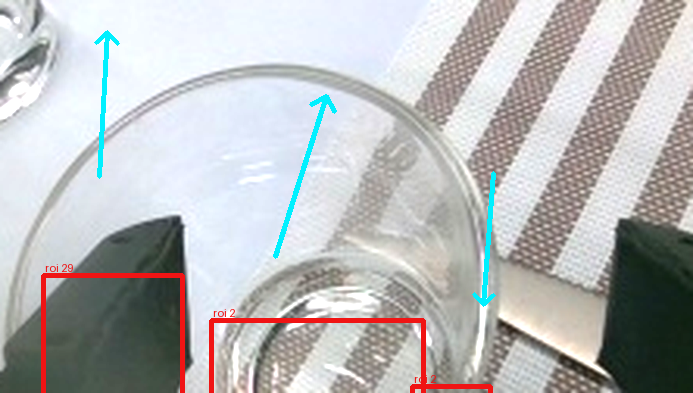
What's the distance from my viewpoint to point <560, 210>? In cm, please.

18.1 centimeters

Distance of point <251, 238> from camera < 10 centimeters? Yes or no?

no

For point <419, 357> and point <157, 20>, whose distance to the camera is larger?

point <157, 20>

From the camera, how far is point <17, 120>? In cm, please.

23.5 centimeters

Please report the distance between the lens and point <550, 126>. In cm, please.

19.3 centimeters

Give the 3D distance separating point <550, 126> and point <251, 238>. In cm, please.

9.1 centimeters

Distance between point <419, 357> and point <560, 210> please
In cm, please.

5.4 centimeters

